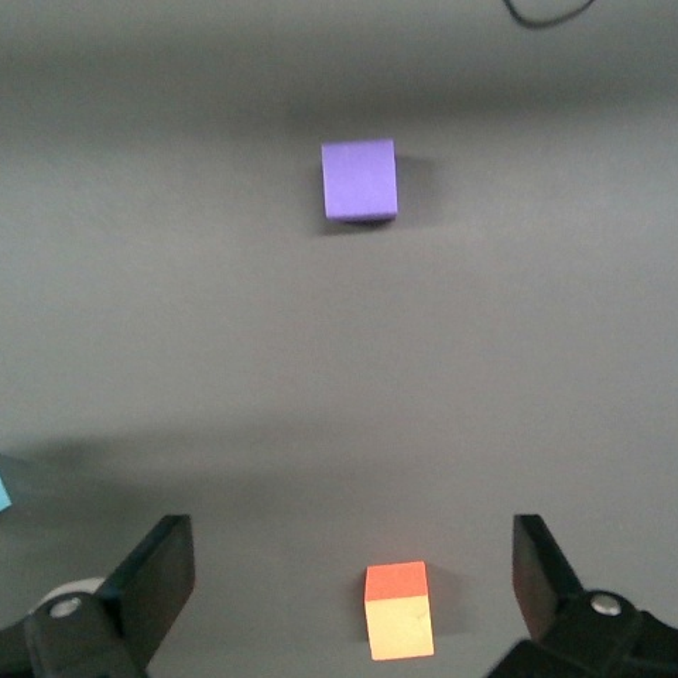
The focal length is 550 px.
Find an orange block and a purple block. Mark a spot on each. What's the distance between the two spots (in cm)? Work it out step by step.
Orange block: pixel (400, 609), depth: about 51.4 cm
Purple block: pixel (359, 180), depth: about 46.5 cm
Difference in the image plane: about 39.3 cm
Depth difference = 51.4 - 46.5 = 4.9 cm
Total distance = sqrt(difference in the image plane^2 + depth difference^2) = sqrt(39.3^2 + 4.9^2) = 39.6 cm
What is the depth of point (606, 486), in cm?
55.4
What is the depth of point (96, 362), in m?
0.547
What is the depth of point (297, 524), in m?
0.565
